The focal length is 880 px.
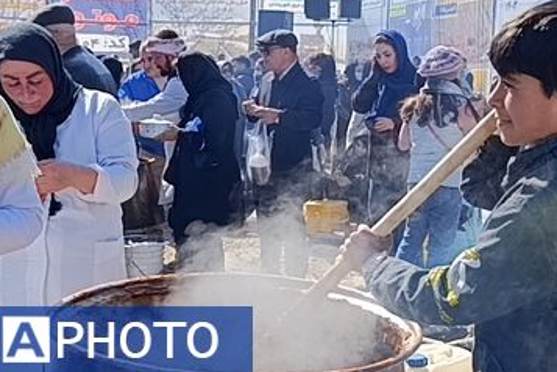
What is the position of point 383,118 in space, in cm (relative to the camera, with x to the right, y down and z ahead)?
(80, -52, 674)

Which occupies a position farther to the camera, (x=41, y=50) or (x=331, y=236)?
(x=331, y=236)

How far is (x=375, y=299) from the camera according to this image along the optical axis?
6.82 ft

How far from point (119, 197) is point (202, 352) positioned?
48.9 inches

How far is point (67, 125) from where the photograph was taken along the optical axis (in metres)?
3.08

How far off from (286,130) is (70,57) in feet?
7.36

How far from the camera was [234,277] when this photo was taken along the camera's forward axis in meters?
2.16

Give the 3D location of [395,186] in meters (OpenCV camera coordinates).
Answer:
(0.91, 0.01, 6.84)

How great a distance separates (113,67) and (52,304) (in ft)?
21.1

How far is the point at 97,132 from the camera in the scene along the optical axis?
3.13 metres

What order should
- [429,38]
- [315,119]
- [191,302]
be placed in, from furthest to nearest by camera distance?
[429,38], [315,119], [191,302]

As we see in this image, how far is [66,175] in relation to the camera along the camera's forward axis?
2958mm

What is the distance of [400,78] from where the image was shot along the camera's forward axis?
22.4 ft

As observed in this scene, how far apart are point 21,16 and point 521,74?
2325 cm

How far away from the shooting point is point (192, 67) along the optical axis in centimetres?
523

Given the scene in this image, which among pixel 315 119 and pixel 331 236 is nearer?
pixel 315 119

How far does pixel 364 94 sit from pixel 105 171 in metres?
4.28

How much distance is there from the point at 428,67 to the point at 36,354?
342 cm

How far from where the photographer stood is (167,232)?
22.1 feet

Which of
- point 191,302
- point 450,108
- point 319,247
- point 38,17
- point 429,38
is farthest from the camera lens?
point 429,38

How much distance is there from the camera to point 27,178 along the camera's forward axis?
2395 mm

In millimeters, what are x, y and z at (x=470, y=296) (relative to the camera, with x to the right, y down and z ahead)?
(405, 232, 1853)

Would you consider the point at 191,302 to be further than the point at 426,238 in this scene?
No
